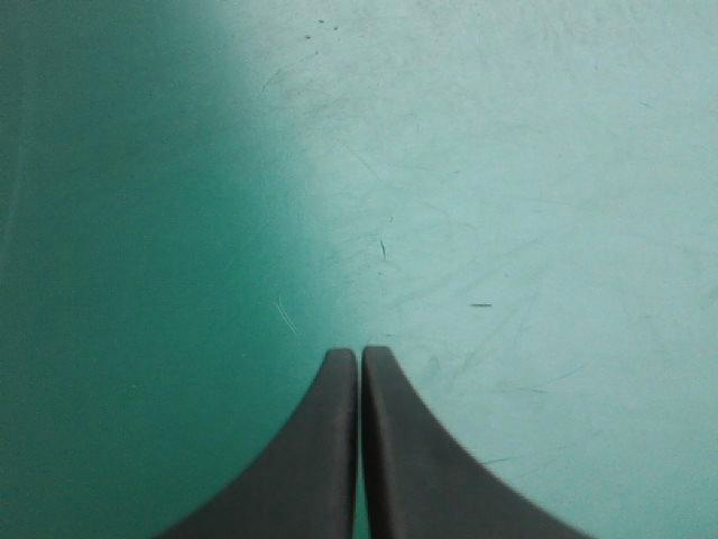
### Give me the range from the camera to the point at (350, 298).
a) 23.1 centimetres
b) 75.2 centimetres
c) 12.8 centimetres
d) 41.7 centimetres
a

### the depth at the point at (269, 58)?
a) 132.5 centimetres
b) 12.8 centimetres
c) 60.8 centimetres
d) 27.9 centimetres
d

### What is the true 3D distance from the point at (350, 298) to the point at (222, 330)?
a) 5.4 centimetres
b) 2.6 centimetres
a

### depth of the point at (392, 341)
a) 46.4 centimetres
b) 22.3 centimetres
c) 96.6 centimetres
b

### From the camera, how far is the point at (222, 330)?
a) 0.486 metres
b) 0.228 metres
b

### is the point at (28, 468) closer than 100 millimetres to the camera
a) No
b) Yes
a

